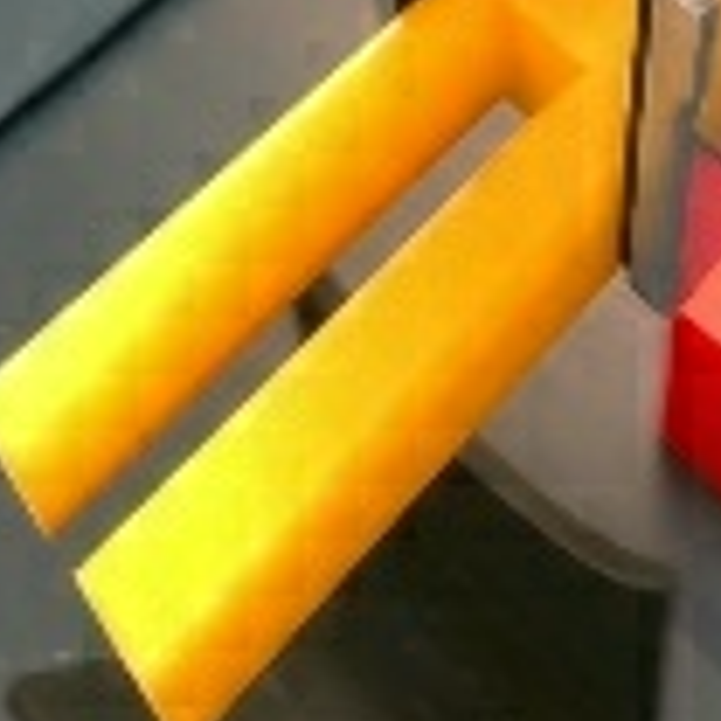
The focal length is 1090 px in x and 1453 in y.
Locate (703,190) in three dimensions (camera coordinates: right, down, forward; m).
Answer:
(0.040, -0.015, 0.123)

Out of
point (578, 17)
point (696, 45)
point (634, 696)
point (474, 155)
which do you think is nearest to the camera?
point (696, 45)

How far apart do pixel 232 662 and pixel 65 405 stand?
31 millimetres

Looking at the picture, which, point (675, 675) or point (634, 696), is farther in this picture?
point (675, 675)

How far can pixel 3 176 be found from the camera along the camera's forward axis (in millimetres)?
409

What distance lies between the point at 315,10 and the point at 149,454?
15.7cm

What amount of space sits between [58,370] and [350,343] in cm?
3.4

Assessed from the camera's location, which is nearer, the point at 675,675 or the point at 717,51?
the point at 717,51

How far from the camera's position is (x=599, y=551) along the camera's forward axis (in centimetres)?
23.4

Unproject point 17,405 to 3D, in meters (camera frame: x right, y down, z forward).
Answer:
(-0.039, 0.004, 0.131)

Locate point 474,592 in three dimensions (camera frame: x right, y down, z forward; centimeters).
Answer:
(3.2, 4.7, 29.5)

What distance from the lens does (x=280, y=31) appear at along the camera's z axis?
42.4 centimetres

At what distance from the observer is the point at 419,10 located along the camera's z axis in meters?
0.152

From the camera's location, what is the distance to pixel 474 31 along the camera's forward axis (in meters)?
0.151

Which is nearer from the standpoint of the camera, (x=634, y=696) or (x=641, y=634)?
(x=641, y=634)

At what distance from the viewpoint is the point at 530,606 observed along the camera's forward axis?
0.273 metres

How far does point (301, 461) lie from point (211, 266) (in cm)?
2.5

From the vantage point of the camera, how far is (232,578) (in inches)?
4.70

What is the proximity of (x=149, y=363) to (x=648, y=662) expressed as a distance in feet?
0.476

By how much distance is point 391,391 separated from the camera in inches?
4.97

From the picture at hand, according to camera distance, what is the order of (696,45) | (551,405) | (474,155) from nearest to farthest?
(696,45) < (551,405) < (474,155)

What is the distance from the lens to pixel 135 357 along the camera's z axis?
0.135 m

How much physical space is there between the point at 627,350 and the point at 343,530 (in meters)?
0.225
